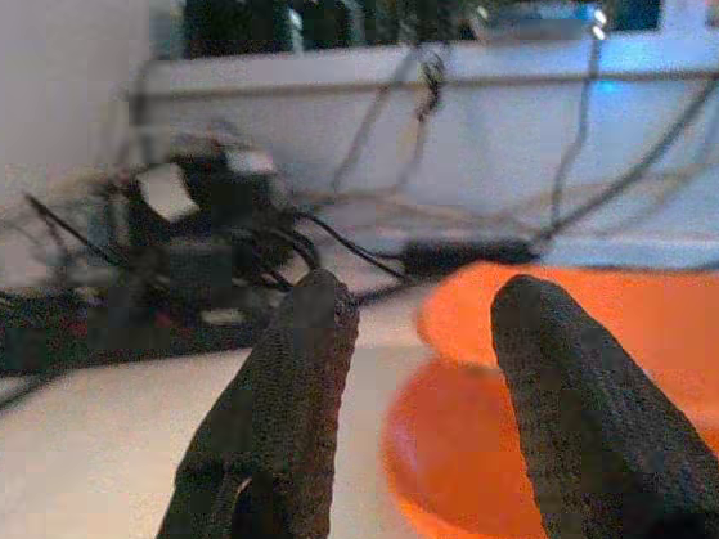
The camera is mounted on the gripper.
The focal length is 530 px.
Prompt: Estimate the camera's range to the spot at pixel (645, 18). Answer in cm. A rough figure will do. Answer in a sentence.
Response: Relative to the camera, the spot at pixel (645, 18) sits at a depth of 54 centimeters.

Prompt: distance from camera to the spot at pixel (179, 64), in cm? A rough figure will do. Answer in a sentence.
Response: Measured from the camera, the spot at pixel (179, 64) is 66 centimeters away.

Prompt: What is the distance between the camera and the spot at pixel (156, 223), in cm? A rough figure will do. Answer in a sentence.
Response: The spot at pixel (156, 223) has a depth from the camera of 54 centimeters.

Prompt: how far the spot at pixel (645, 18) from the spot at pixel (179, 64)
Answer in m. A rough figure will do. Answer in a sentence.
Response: distance from the spot at pixel (645, 18) to the spot at pixel (179, 64) is roughly 0.54 meters

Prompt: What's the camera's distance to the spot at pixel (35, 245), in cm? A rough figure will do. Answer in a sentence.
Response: The estimated depth of the spot at pixel (35, 245) from the camera is 56 centimeters.

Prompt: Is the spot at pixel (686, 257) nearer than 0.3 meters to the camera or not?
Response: No

